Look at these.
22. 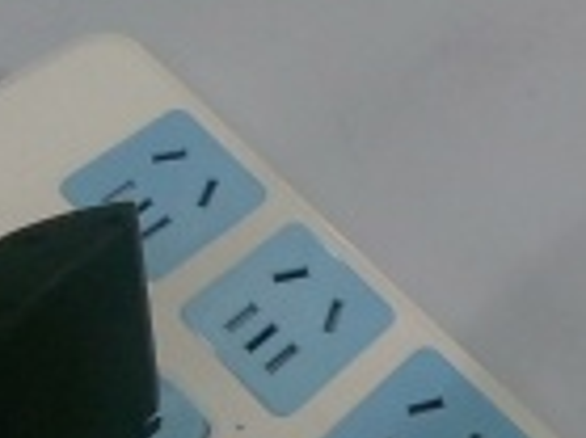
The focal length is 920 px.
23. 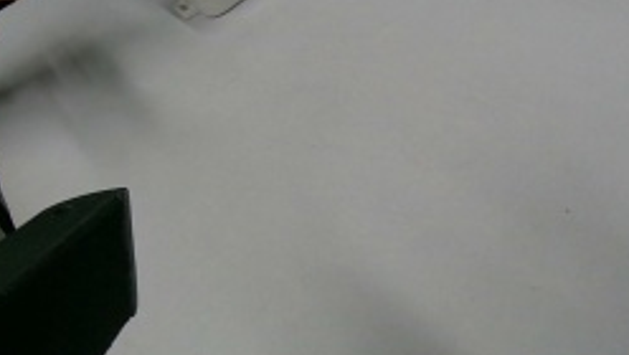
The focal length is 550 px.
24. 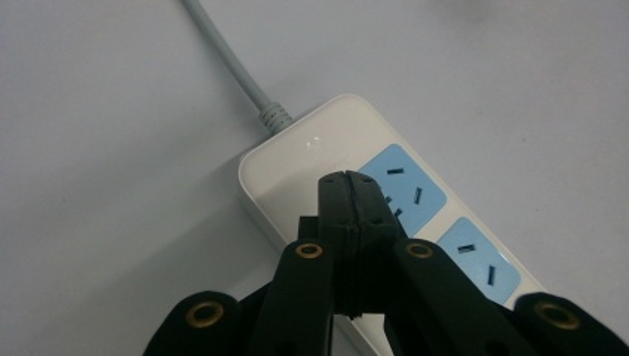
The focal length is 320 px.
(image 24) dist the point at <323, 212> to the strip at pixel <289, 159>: 5.3 centimetres
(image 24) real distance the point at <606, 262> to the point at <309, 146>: 17.4 centimetres
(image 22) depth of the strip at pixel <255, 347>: 20.2 centimetres
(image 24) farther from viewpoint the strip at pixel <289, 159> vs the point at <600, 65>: The point at <600, 65>
